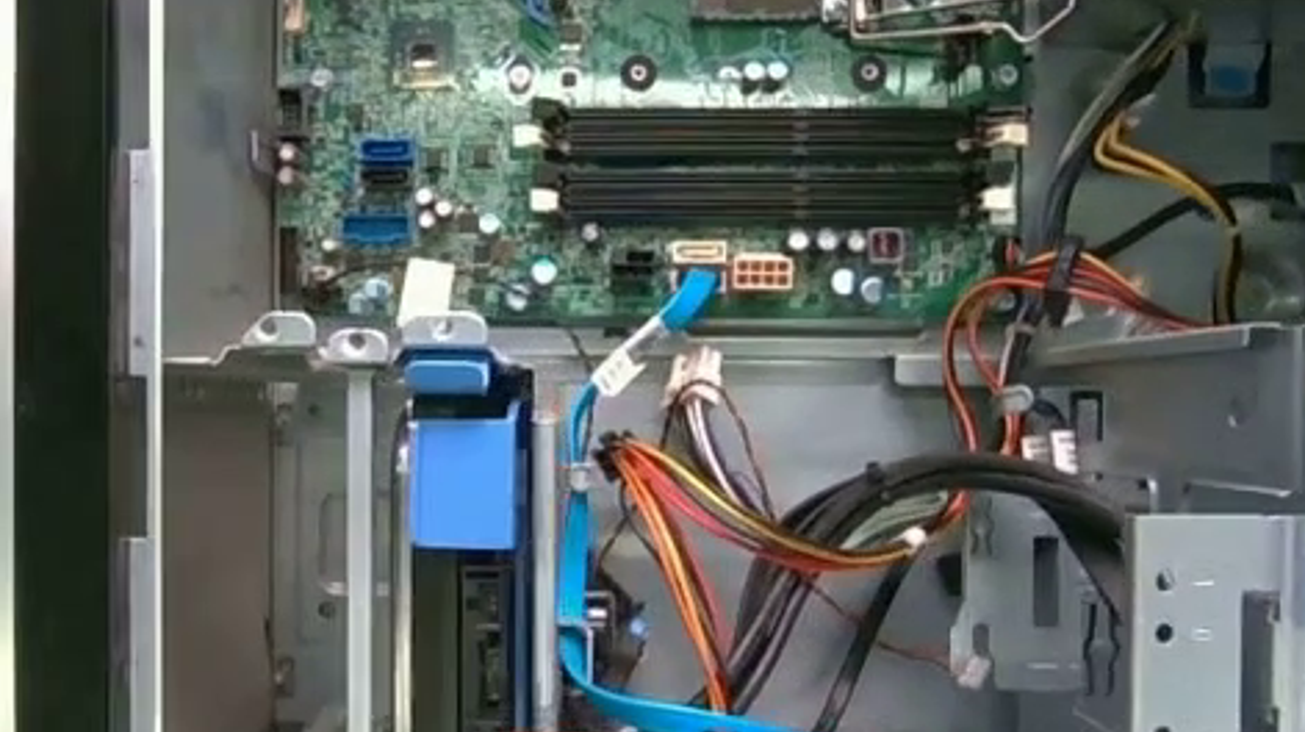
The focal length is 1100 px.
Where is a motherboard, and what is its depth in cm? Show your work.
Pixel: (649, 9)
Edges: (283, 31), (1029, 31)
Span in pixels = 1029 - 283 = 746 px
Real span ≈ 24.2 cm
Depth = focal length × real span / span in pixels = 1100 × 24.2 / 746 = 35.7 cm
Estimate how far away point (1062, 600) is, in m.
0.32
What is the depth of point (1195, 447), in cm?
25.3
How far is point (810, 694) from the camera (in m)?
0.37
